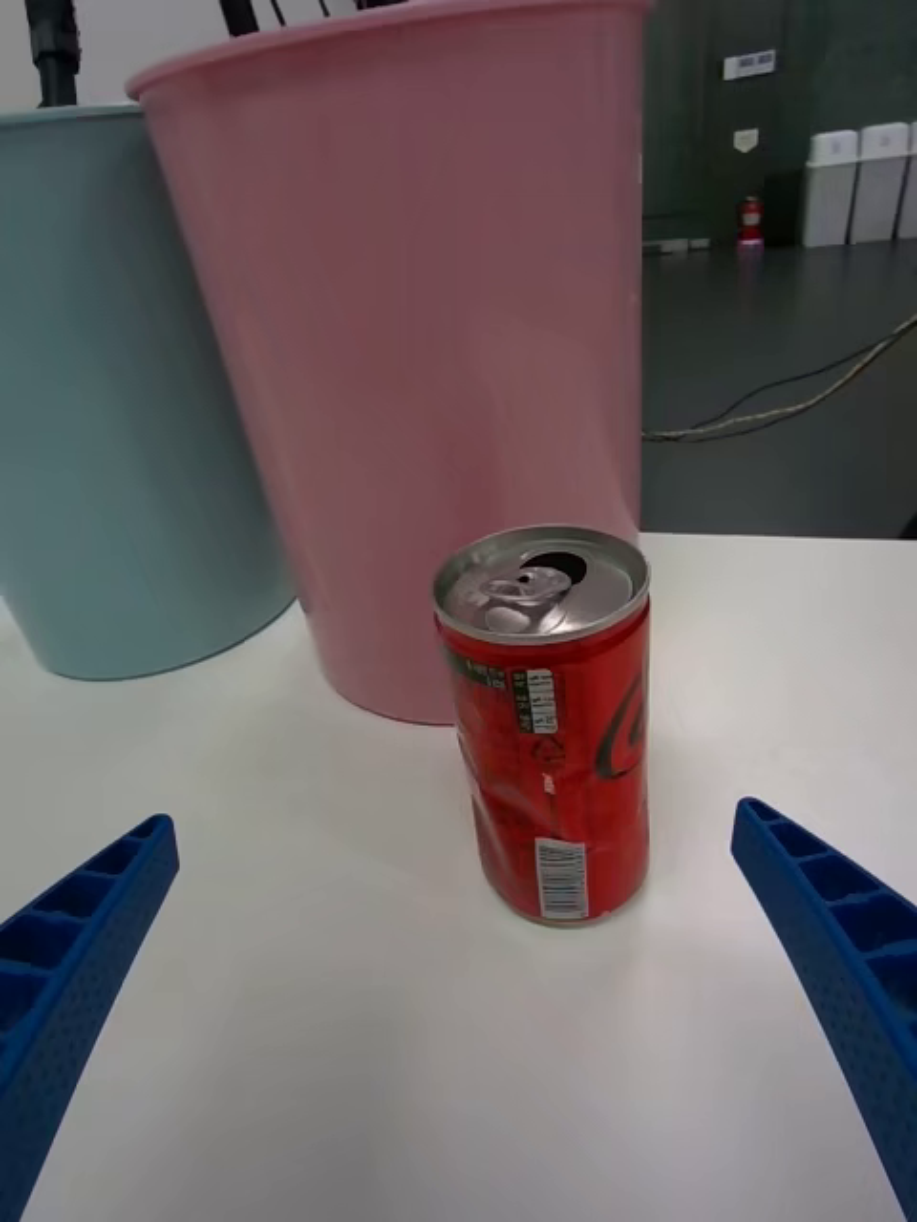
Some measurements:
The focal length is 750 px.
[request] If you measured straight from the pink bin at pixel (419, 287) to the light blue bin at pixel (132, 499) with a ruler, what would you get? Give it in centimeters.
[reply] 17.1 centimetres
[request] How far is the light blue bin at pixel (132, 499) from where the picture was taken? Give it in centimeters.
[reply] 31.4 centimetres
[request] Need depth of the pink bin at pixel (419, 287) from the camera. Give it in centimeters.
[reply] 20.4 centimetres
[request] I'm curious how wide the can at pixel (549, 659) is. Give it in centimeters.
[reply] 4.6 centimetres
